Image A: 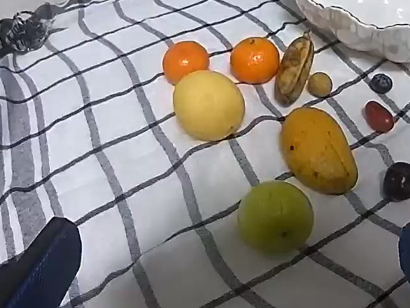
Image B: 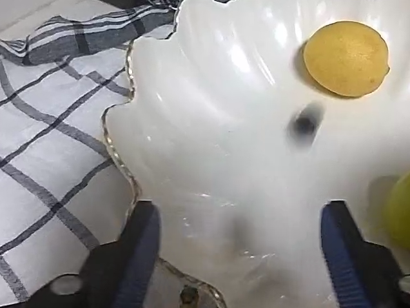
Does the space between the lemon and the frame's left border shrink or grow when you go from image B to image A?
Shrink
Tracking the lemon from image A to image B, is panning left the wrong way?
Yes
